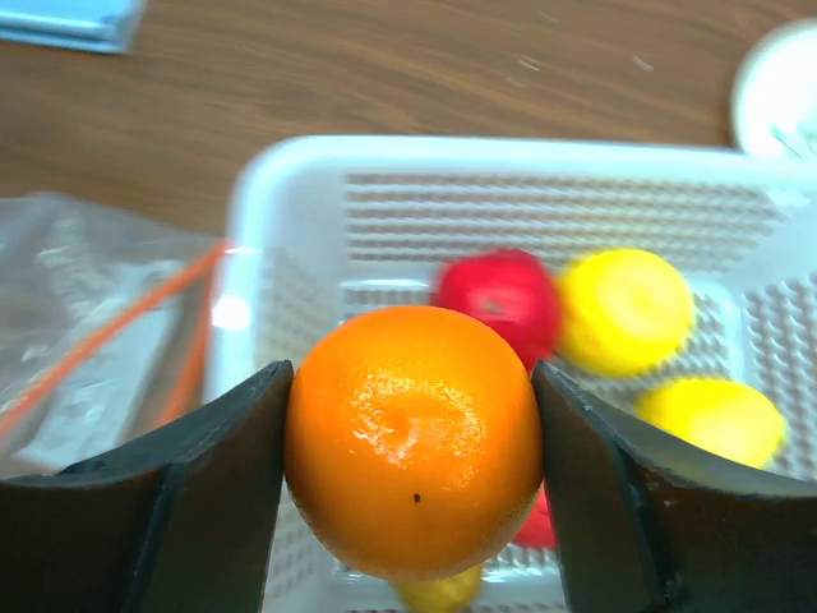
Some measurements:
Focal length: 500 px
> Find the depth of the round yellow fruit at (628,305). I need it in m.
The camera is 0.268 metres from the round yellow fruit at (628,305).
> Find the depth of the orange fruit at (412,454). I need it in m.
The camera is 0.107 metres from the orange fruit at (412,454).
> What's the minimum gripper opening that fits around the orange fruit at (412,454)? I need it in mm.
It's about 63 millimetres across.
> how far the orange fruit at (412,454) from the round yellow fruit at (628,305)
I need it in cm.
My estimate is 20.0 centimetres.
